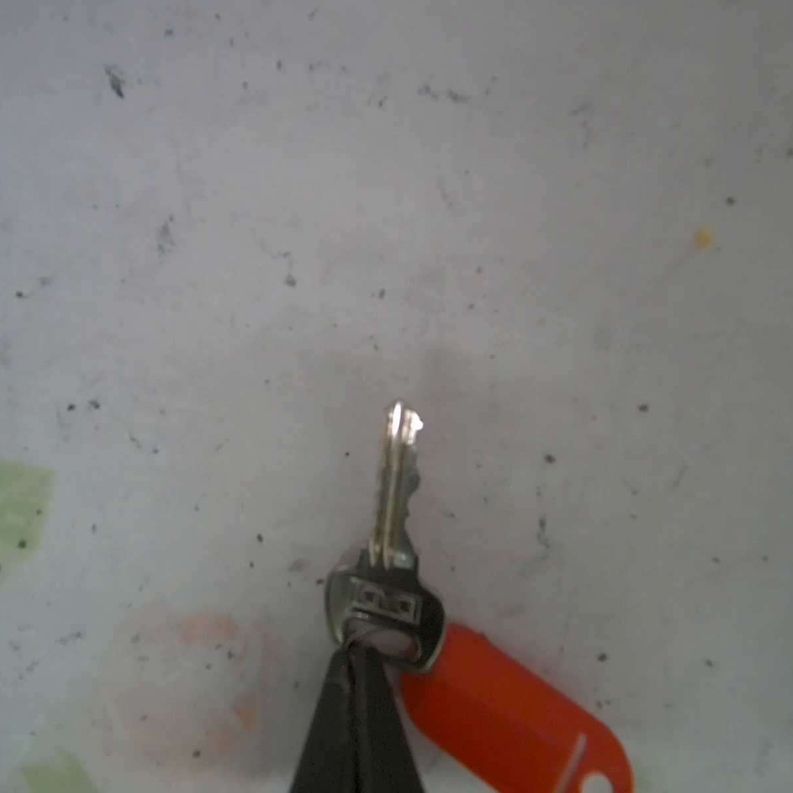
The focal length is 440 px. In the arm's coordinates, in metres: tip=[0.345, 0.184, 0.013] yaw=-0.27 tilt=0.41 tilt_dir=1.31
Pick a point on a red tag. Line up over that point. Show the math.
Red tag: at (507, 706)
Going straight down, the gripper lands at: (349, 662)
Gap right in the picture ≈ 0.033 m
Gap up in the picture ≈ -0.005 m
Picture right, in the arm's axes = (cos(yaw), sin(yaw)) = (cos(-0.27), sin(-0.27)) = (0.964, -0.267)
Picture up, in the arm's axes = (-sin(yaw), cos(yaw)) = (0.267, 0.964)
Move = gap right × picture right + gap up × picture up = 0.033 × (0.964, -0.267) + (-0.005) × (0.267, 0.964) = (0.030, -0.014) m
Target = tip + move = (0.345, 0.184) + (0.030, -0.014) = (0.375, 0.170) m
Distance to move = √(0.030² + (-0.014)²) = 0.033 m
Lined up already (within 0.02 m)? 0.033 ≥ 0.02, so no
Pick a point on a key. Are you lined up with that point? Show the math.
Key: at (396, 481)
Going straight down, the gripper lands at: (349, 662)
Gap right in the picture ≈ 0.010 m
Gap up in the picture ≈ 0.038 m
Picture right, in the arm's axes = (cos(yaw), sin(yaw)) = (cos(-0.27), sin(-0.27)) = (0.964, -0.267)
Picture up, in the arm's axes = (-sin(yaw), cos(yaw)) = (0.267, 0.964)
Move = gap right × picture right + gap up × picture up = 0.010 × (0.964, -0.267) + 0.038 × (0.267, 0.964) = (0.020, 0.034) m
Target = tip + move = (0.345, 0.184) + (0.020, 0.034) = (0.365, 0.218) m
Distance to move = √(0.020² + 0.034²) = 0.039 m
Lined up (within 0.02 m)? 0.039 ≥ 0.02, so no
